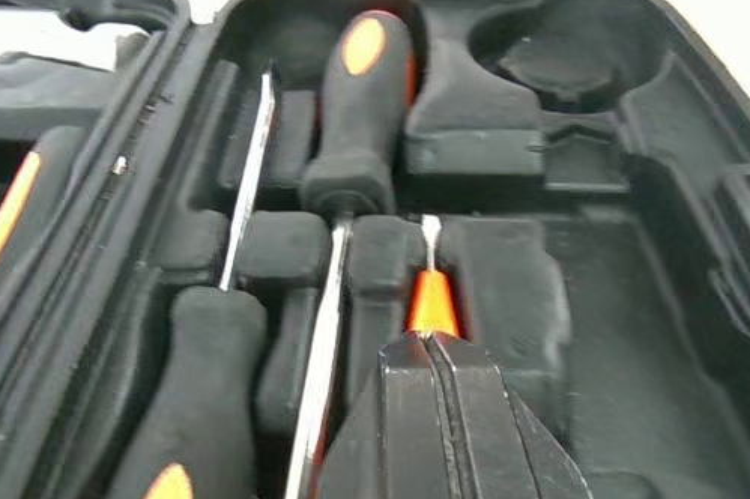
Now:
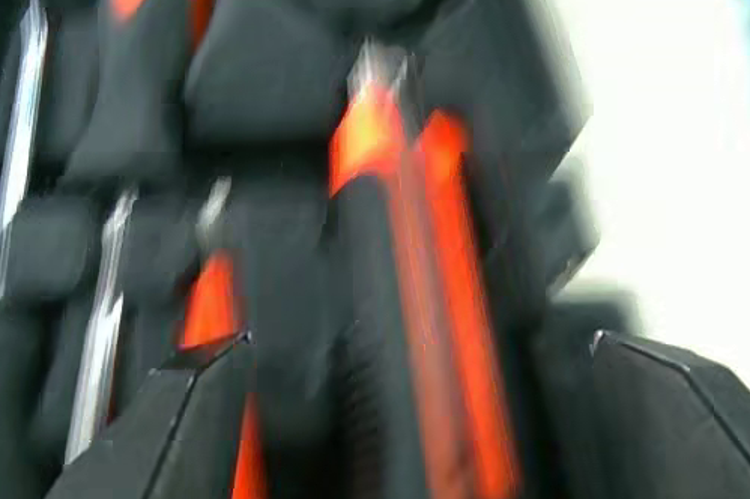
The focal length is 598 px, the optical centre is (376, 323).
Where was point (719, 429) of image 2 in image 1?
on the gripper
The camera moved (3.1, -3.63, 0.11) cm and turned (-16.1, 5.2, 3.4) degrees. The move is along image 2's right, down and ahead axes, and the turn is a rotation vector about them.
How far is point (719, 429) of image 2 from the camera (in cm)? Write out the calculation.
In image 1: it moves with the camera, so can't triangulate
Depth ≈ 6.9 cm
